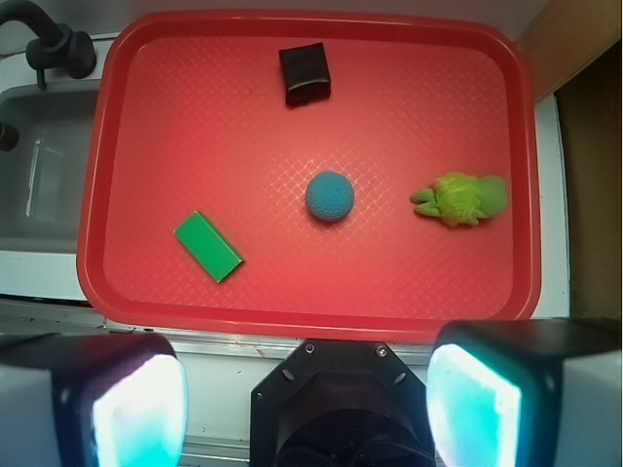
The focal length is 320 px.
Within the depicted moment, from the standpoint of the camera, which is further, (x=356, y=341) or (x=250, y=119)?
(x=250, y=119)

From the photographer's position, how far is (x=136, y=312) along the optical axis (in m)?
0.28

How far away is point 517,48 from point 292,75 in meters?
0.22

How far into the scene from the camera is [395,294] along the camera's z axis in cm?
28.2

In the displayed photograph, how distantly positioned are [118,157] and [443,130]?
0.31 meters

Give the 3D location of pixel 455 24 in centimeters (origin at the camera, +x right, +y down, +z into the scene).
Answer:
(15.5, -20.8, 29.4)

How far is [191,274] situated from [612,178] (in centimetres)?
37.1

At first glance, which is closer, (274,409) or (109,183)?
(274,409)

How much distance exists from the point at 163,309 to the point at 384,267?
20.2 centimetres

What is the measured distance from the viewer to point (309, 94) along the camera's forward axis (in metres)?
0.29

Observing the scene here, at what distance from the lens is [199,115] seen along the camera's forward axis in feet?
1.01

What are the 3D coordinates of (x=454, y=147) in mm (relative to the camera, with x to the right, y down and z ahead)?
(147, -85, 293)

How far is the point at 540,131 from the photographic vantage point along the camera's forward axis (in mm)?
293

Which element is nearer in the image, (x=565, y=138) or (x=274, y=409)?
(x=274, y=409)

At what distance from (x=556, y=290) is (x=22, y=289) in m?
0.51

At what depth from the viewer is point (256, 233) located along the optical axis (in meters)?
0.29

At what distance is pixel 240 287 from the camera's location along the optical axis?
0.29 meters

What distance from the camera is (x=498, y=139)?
0.29m

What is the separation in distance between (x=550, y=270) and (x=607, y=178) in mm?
93

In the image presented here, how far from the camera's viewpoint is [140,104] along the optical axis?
1.027 ft

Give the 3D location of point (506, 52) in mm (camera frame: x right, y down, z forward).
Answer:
(205, -181, 291)
